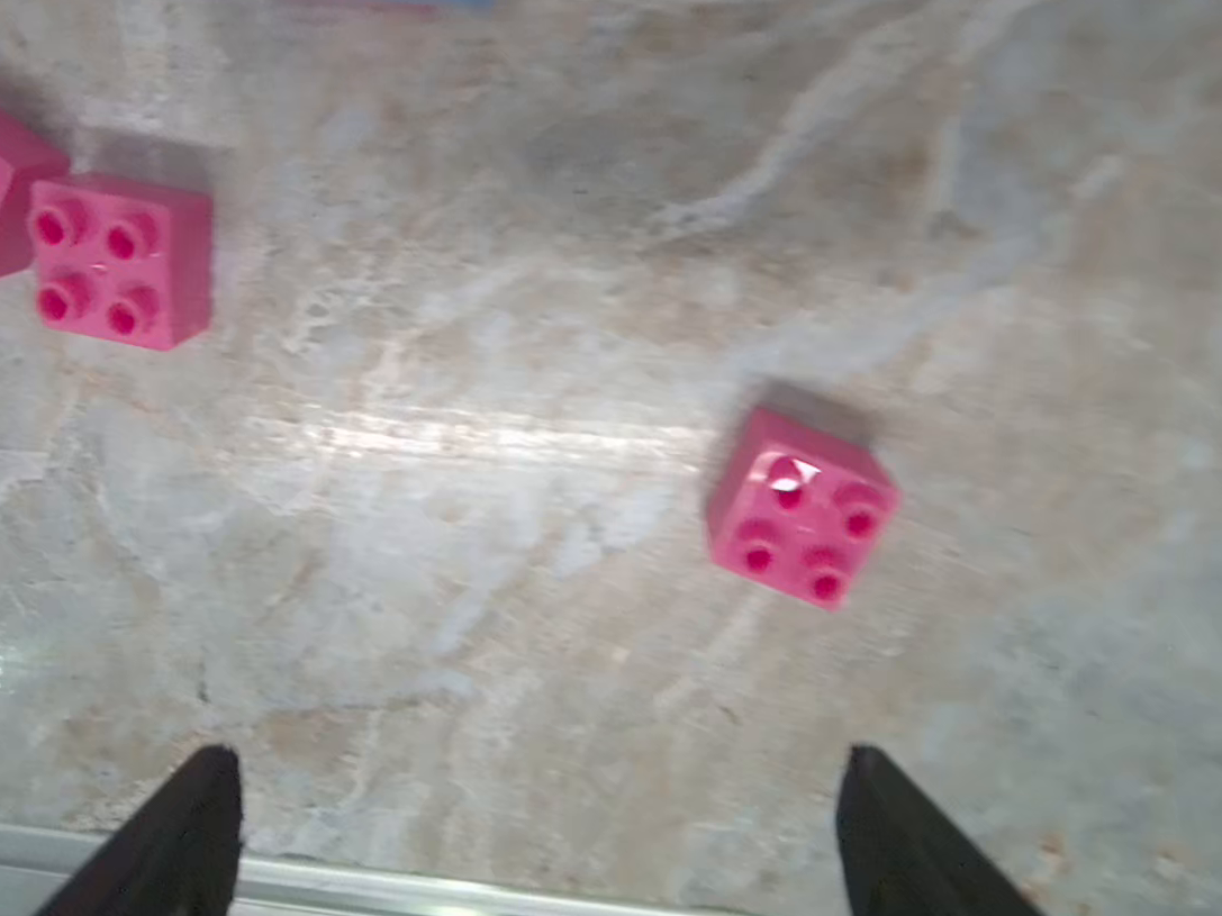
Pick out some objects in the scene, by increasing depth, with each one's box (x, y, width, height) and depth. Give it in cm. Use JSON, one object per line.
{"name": "pink toy brick", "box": [30, 174, 181, 176], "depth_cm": 16.3}
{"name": "pink toy brick", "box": [706, 408, 196, 201], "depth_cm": 16.4}

